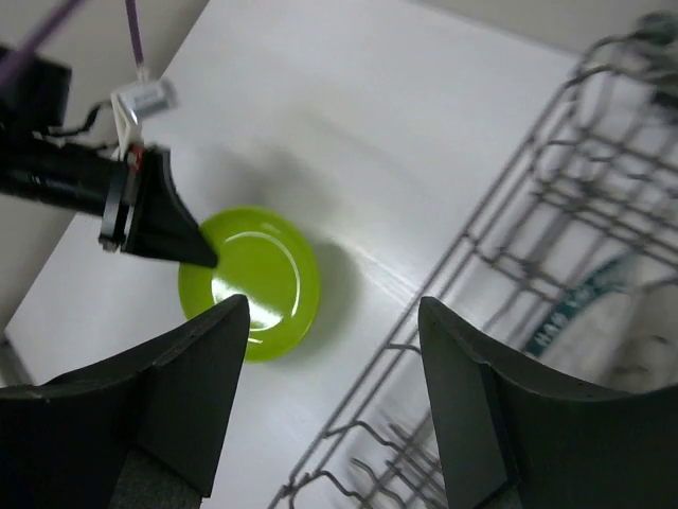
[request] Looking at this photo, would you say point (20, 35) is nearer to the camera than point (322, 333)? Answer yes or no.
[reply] No.
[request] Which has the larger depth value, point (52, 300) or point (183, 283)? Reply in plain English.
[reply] My answer is point (52, 300).
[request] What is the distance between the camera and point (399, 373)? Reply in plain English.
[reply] About 38.9 cm from the camera.
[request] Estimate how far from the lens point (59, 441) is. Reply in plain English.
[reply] The depth is 5.4 cm.
